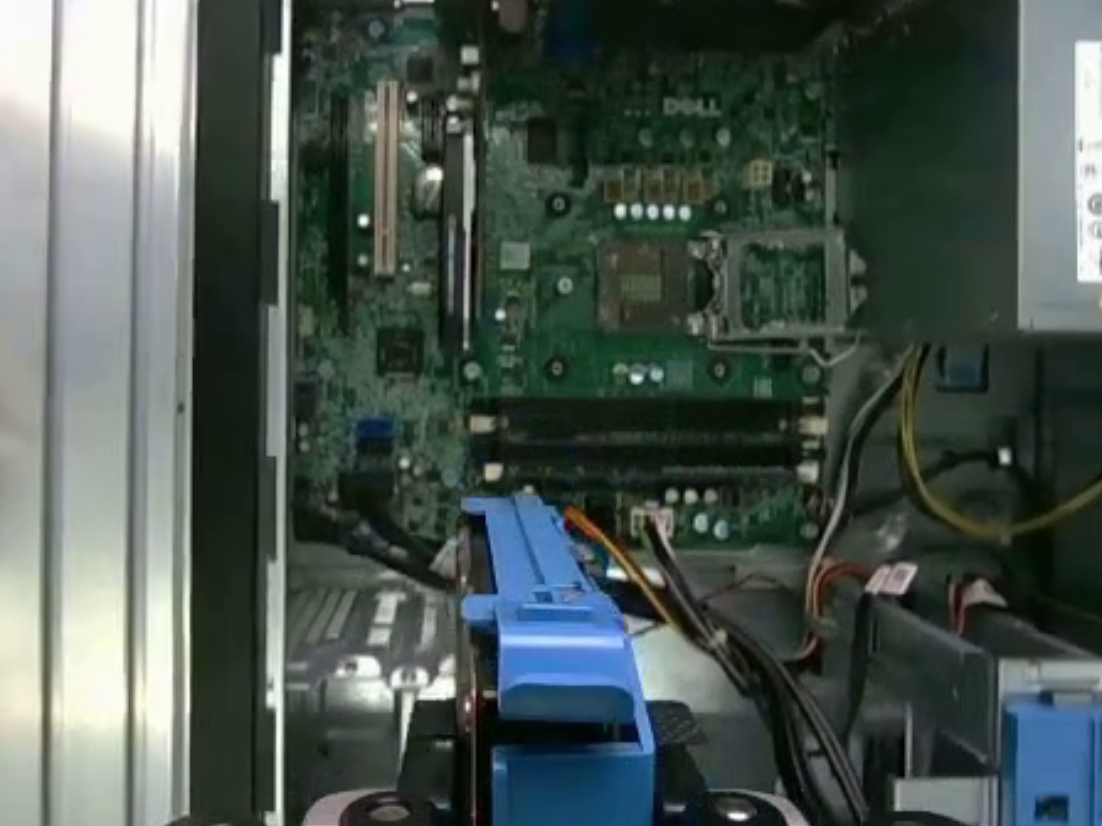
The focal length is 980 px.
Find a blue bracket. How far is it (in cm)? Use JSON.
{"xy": [575, 790], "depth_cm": 12.7}
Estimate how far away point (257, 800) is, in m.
0.291
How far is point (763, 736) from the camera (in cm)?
46.9
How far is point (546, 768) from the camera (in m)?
0.128
